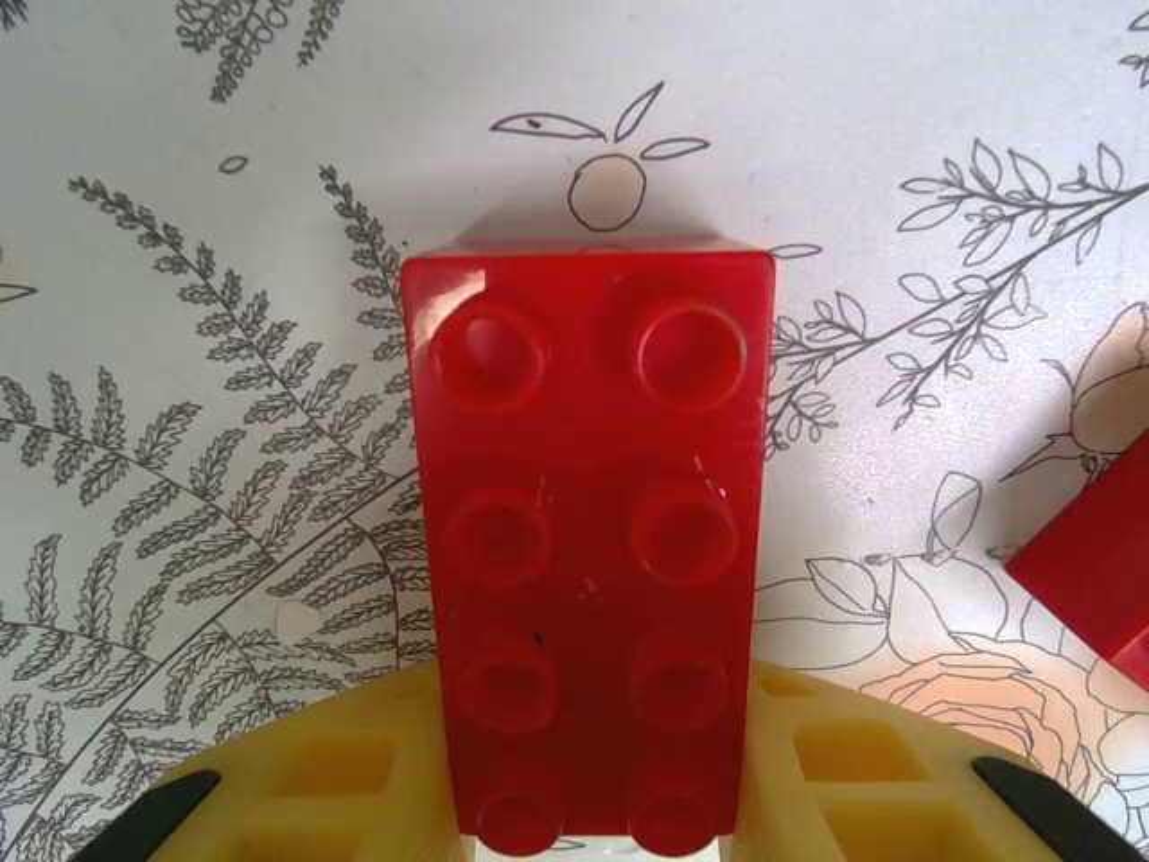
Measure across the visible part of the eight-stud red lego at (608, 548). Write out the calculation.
Real span ~ 3.0 cm
Endpoints: (429, 548), (756, 548)
Apparent span = 756 - 429 = 327 px
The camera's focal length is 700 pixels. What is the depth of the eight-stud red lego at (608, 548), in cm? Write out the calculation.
Depth = focal length * real span / apparent span = 700 * 3.0 / 327 = 6.4 cm
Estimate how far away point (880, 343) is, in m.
0.079
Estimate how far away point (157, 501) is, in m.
0.088
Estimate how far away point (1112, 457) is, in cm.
8.2
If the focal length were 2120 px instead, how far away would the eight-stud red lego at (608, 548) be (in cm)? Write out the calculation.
Depth = focal length * real span / apparent span = 2120 * 3.0 / 327 = 19.4 cm
